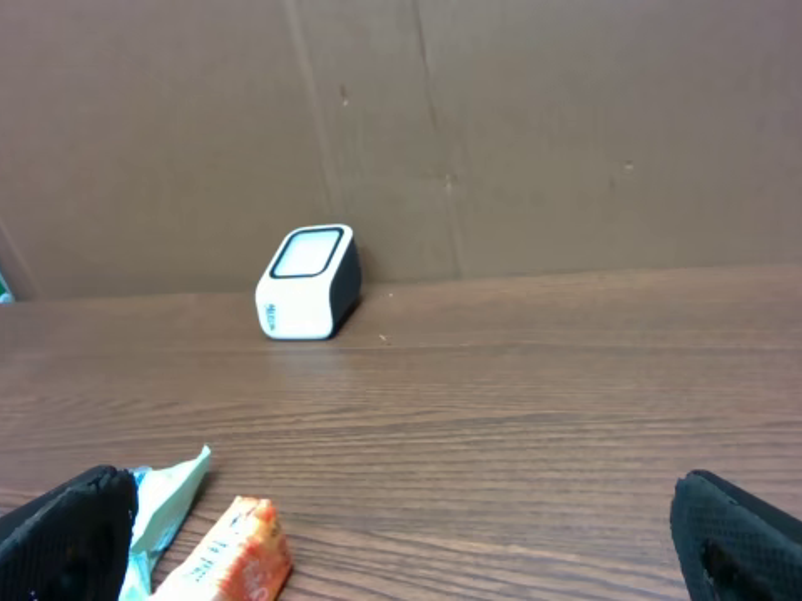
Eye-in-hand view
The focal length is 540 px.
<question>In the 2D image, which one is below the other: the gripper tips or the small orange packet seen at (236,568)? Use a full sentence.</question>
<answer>The small orange packet seen at (236,568) appears below the gripper tips in the 2D image.</answer>
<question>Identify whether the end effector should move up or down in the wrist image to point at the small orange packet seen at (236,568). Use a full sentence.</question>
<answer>To point right at the small orange packet seen at (236,568), the image-frame shift for the gripper is down.</answer>
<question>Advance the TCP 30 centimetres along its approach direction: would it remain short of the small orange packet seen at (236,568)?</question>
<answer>No</answer>
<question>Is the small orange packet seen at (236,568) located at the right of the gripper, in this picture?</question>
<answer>No</answer>
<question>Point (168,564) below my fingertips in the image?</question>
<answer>Yes.</answer>
